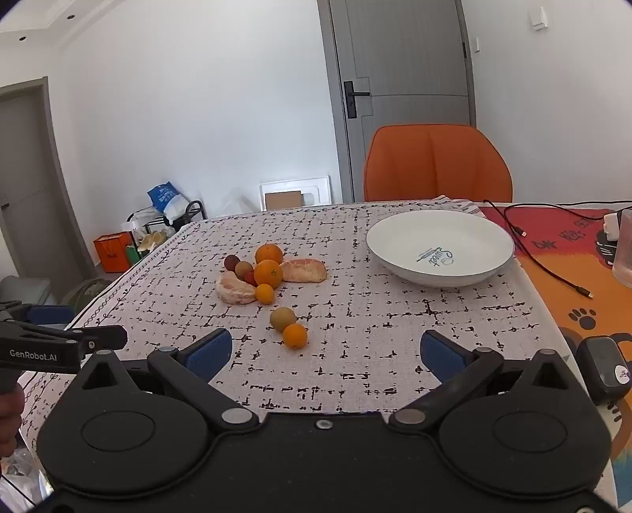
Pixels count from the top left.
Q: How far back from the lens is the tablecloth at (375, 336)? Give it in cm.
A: approx. 28.5 centimeters
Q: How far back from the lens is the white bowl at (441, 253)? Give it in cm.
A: approx. 40.0 centimeters
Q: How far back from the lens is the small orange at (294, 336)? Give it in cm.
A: approx. 27.7 centimeters
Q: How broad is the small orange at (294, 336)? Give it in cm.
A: approx. 2.4 centimeters
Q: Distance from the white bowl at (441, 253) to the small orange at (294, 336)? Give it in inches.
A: approx. 9.7 inches
